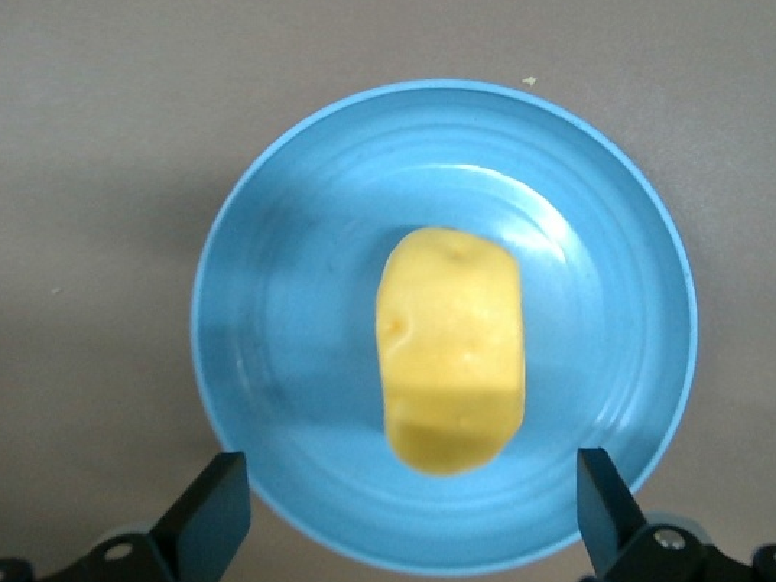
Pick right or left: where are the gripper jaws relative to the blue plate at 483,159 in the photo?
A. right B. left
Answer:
B
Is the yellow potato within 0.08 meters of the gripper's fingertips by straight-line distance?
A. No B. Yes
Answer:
B
